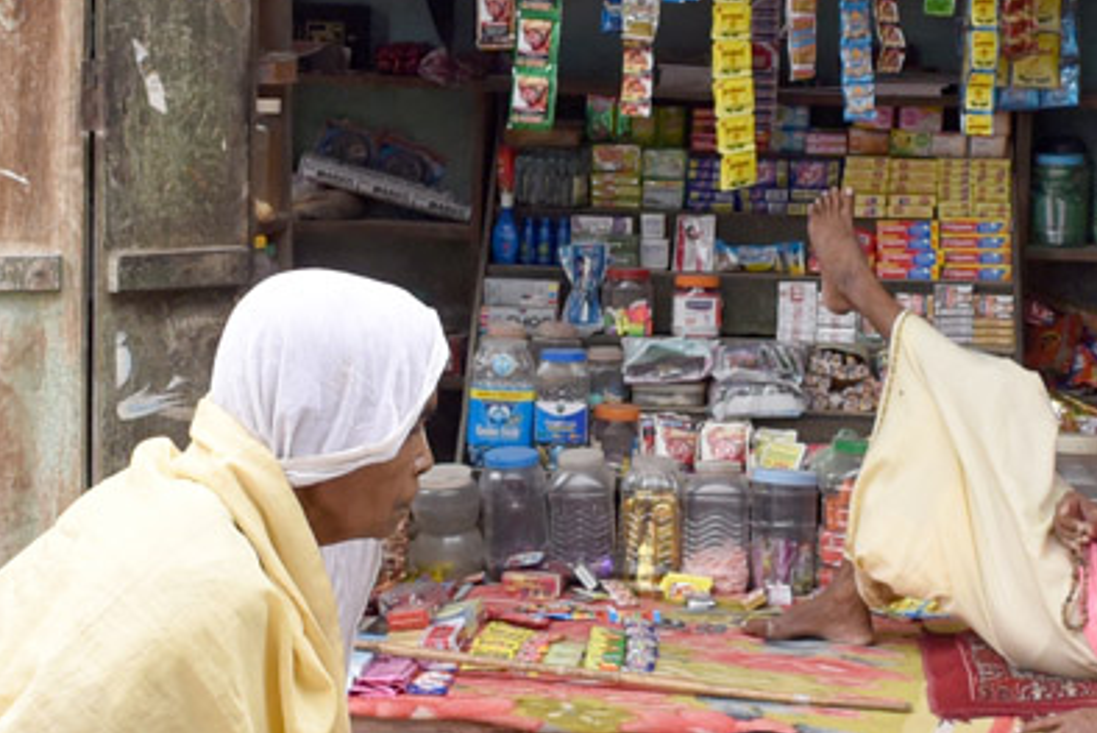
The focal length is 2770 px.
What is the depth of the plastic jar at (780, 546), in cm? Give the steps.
Opposite edges: (784, 469), (784, 605)
True span ≈ 32.6 cm
Span in pixels = 605 - 469 = 136 px
Depth = focal length * true span / span in pixels = 2770 * 32.6 / 136 = 664.0 cm
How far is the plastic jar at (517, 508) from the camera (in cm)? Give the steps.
Opposite edges: (511, 445), (515, 567)
True span ≈ 29.9 cm
Span in pixels = sqrt((515 - 511)^2 + (567 - 445)^2) = 122 px
Depth = focal length * true span / span in pixels = 2770 * 29.9 / 122 = 678.9 cm
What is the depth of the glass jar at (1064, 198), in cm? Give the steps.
Opposite edges: (1061, 136), (1059, 247)
True span ≈ 31.5 cm
Span in pixels = sqrt((1061 - 1059)^2 + (247 - 136)^2) = 111 px
Depth = focal length * true span / span in pixels = 2770 * 31.5 / 111 = 786.1 cm
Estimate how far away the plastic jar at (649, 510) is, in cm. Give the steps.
Opposite edges: (650, 450), (650, 587)
True span ≈ 33.0 cm
Span in pixels = 587 - 450 = 137 px
Depth = focal length * true span / span in pixels = 2770 * 33.0 / 137 = 667.2 cm
